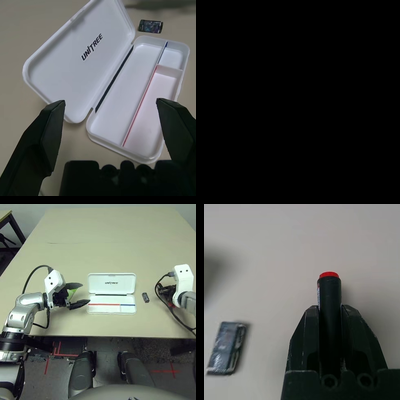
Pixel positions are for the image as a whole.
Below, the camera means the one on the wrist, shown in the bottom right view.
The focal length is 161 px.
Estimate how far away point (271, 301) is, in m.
0.16
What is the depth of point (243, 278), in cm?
16.7
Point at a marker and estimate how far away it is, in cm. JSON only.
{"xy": [329, 302], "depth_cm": 11.6}
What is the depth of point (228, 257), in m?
0.17
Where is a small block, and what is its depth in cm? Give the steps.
Pixel: (227, 347)
Edges: (219, 374), (235, 321)
Apparent span = sqrt((235 - 219)^2 + (374 - 321)^2) = 55 px
Actual span ≈ 4.4 cm
Distance = focal length * actual span / apparent span = 161 * 4.4 / 55 = 12.9 cm
